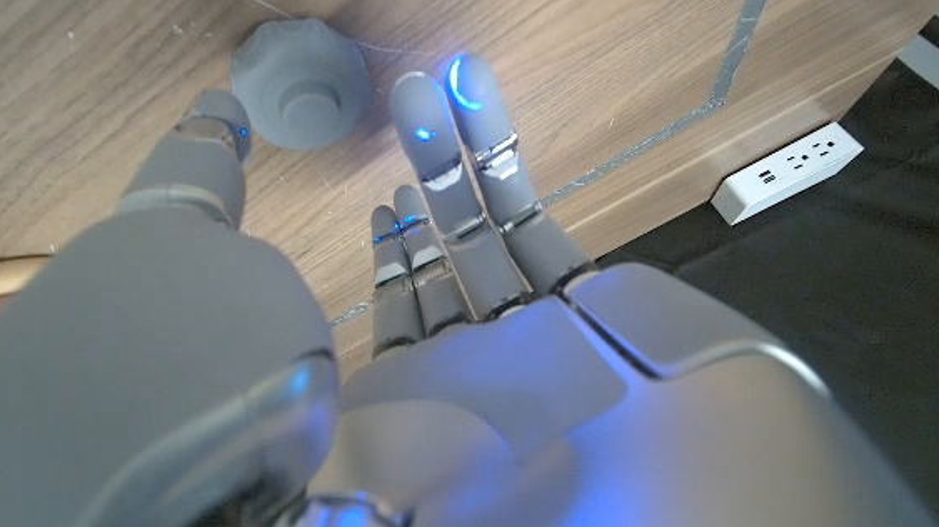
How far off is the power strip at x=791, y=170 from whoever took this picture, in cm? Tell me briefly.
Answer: Relative to the camera, the power strip at x=791, y=170 sits at a depth of 46.4 centimetres.
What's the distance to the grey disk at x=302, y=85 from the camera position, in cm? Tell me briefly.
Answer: The grey disk at x=302, y=85 is at a depth of 15.6 centimetres.
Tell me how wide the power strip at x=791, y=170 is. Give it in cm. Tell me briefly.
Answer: The span of the power strip at x=791, y=170 from edge to edge is 5.4 centimetres.
